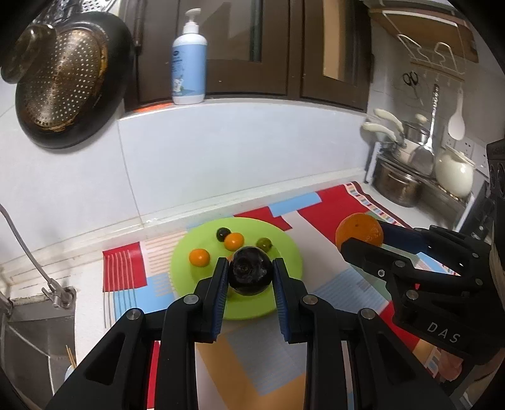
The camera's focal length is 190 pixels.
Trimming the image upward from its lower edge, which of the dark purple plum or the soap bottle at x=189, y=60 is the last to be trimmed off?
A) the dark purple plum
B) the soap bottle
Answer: B)
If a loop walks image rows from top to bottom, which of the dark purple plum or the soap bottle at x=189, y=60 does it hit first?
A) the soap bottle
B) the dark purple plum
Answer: A)
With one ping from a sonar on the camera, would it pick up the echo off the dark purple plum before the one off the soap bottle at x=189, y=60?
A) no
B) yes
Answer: B)
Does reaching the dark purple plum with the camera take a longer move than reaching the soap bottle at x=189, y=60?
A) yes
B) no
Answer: B)
